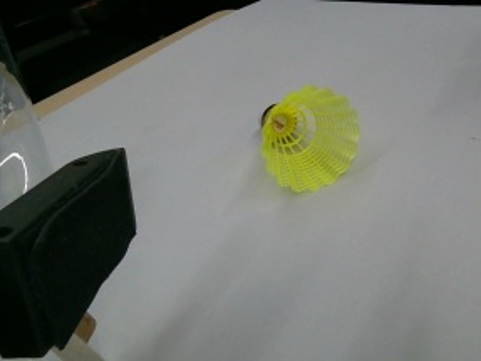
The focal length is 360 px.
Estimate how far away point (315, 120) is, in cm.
24.5
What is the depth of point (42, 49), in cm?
124.8
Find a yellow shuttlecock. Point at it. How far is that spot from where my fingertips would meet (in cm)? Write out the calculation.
Where the fingertips would meet: pixel (319, 180), depth ≈ 11.2 cm
Yellow shuttlecock: pixel (309, 123), depth ≈ 25.3 cm
Ahead = object depth - fingertip depth = 25.3 - 11.2 = 14.1 cm
Right of the fingertips ≈ 0.6 cm
Down from the fingertips ≈ -3.1 cm
Total distance = √(ahead² + right² + down²) = √(14.1² + 0.6² + (-3.1)²) = 14.4 cm
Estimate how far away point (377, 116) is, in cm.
28.7
